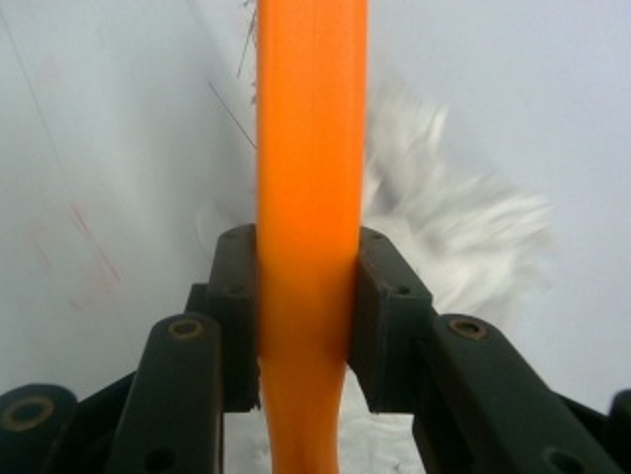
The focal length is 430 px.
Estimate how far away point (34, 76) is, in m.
0.21
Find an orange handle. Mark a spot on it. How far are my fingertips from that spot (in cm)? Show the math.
Where the fingertips would meet: at (295, 269), depth ≈ 11.2 cm
Orange handle: at (312, 30), depth ≈ 8.1 cm
Ahead = object depth − fingertip depth = 8.1 − 11.2 = -3.1 cm
Right of the fingertips ≈ 0.1 cm
Down from the fingertips ≈ -4.7 cm
Distance = √(ahead² + right² + down²) = √((-3.1)² + 0.1² + (-4.7)²) = 5.6 cm
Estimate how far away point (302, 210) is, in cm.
8.7
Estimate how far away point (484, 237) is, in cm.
19.5
